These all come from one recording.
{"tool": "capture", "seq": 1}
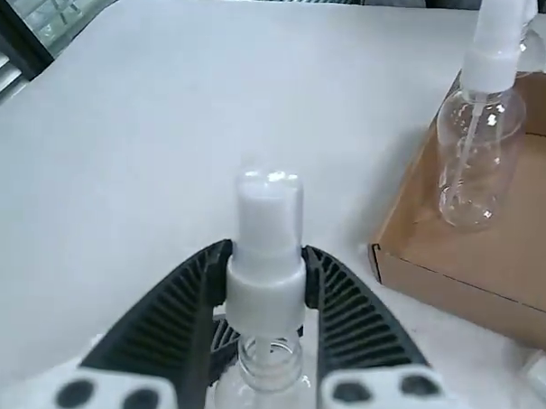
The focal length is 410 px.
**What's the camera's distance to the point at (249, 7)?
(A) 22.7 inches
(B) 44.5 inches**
(A)

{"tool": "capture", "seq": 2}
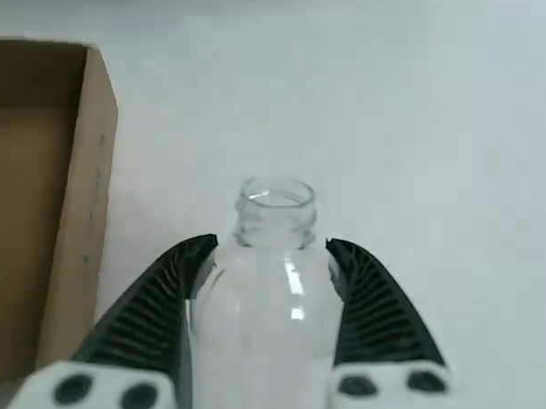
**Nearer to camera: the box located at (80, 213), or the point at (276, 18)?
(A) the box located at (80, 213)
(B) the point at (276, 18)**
(A)

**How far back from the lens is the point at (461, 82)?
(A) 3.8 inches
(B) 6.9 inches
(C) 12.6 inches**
(C)

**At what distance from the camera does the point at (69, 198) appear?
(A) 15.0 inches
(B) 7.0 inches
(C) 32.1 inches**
(B)

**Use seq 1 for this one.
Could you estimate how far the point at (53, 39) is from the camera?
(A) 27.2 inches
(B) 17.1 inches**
(A)

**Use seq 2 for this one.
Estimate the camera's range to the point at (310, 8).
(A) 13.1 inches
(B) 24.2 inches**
(A)

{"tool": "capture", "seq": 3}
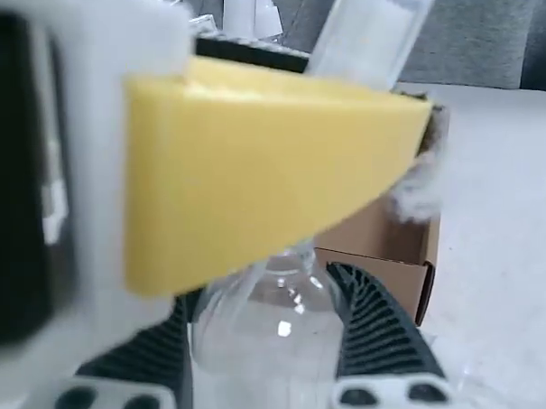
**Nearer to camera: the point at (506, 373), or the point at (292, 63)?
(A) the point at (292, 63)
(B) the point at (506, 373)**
(A)

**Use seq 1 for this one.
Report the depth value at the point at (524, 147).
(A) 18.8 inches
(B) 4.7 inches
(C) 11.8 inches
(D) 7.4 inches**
(C)

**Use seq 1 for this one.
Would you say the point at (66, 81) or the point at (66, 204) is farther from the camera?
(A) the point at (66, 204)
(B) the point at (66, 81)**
(B)

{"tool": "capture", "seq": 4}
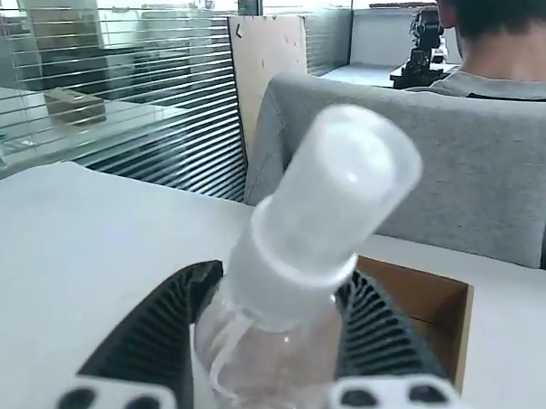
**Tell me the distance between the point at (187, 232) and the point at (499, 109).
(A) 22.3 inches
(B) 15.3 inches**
(B)

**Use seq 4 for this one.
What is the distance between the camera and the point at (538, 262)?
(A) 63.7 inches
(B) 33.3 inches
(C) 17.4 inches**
(C)

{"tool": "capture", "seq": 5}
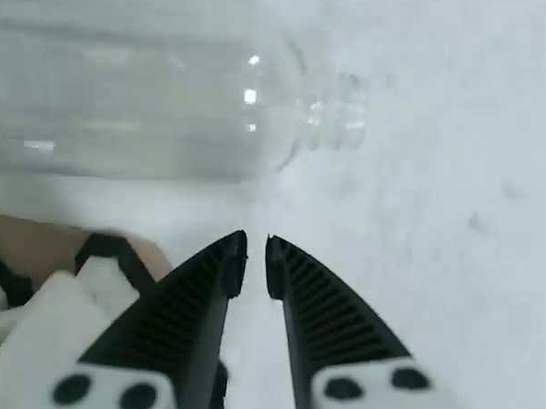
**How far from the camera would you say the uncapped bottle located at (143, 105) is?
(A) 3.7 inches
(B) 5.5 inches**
(B)

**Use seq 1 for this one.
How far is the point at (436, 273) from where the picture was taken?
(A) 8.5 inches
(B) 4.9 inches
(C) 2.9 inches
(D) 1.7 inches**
(A)

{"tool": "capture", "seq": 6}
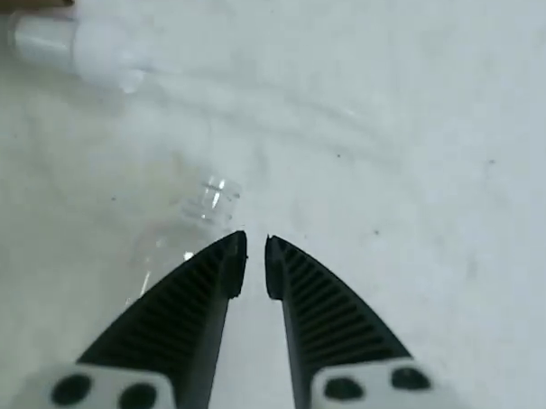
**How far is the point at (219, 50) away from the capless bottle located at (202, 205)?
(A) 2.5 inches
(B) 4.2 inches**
(A)

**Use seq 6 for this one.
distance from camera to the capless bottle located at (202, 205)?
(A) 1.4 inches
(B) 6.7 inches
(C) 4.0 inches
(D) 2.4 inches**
(B)

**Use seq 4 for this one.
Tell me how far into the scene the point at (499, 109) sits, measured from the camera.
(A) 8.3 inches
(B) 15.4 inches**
(B)

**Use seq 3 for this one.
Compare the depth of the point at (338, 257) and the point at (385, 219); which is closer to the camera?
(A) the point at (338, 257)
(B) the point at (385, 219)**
(A)

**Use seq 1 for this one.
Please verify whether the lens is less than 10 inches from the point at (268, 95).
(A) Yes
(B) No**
(B)

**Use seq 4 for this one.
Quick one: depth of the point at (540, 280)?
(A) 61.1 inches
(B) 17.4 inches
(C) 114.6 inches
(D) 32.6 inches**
(B)

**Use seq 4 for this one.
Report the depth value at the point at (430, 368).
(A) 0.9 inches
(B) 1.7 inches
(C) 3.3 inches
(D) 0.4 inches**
(C)

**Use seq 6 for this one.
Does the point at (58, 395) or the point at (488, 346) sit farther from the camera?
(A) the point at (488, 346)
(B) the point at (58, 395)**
(A)

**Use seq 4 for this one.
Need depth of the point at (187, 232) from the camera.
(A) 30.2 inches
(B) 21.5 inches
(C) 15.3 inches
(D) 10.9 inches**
(B)

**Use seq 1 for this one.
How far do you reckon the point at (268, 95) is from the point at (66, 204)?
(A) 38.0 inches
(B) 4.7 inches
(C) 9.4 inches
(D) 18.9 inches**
(C)

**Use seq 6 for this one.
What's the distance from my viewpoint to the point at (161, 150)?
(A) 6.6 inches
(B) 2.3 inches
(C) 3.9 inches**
(A)

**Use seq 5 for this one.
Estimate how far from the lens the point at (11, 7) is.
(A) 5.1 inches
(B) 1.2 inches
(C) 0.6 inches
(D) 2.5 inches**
(A)

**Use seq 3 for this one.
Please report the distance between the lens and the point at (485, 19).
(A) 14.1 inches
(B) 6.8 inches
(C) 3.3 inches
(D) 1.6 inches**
(A)

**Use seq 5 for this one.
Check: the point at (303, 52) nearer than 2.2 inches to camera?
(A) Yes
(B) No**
(B)

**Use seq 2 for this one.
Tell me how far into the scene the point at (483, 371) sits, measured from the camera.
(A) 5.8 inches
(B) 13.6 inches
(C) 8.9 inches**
(C)

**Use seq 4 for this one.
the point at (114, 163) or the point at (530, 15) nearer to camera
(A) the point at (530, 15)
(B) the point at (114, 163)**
(A)

